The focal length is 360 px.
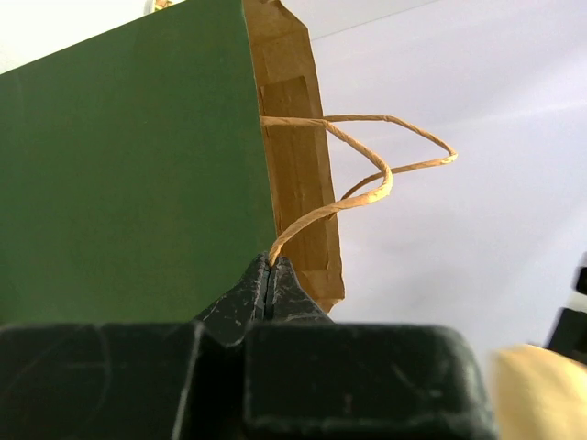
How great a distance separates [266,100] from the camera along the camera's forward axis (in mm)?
279

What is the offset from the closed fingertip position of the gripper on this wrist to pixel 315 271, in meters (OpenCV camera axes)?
(0.030, 0.023, 0.151)

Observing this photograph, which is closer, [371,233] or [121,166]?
[121,166]

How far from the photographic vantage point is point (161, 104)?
0.19 meters

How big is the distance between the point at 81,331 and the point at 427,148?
0.80 meters

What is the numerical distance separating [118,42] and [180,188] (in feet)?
0.28

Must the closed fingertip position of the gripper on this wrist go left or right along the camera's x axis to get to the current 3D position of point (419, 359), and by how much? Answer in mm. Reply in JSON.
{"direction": "right", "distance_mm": 17}

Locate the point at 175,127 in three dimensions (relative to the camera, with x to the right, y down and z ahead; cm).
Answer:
(-5.8, -5.0, 18.7)

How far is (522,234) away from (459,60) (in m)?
0.36

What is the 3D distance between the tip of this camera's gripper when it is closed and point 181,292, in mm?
82

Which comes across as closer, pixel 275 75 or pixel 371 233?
pixel 275 75

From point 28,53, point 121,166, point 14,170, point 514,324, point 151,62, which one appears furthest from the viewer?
point 514,324

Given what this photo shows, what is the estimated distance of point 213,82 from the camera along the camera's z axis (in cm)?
17.2

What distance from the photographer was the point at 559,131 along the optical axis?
65.0 centimetres

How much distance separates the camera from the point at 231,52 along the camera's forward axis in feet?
0.54

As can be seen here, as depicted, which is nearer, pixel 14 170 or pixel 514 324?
pixel 14 170

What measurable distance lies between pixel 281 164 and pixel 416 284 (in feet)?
2.02

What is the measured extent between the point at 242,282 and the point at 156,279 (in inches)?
4.75

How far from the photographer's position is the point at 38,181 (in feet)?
0.79

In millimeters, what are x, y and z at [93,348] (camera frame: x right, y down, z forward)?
(-18, 11, 33)

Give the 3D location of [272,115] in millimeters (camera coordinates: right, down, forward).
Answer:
(-11, -85, 281)

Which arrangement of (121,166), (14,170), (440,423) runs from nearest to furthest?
(440,423)
(121,166)
(14,170)

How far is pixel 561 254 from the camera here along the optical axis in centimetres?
67.6

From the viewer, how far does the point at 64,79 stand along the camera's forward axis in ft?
0.70

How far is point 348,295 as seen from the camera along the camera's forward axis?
2.849 ft

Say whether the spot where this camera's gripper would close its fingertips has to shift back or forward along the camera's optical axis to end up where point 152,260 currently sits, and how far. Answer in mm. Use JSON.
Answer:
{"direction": "forward", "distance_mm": 61}

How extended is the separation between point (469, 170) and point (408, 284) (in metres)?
0.28
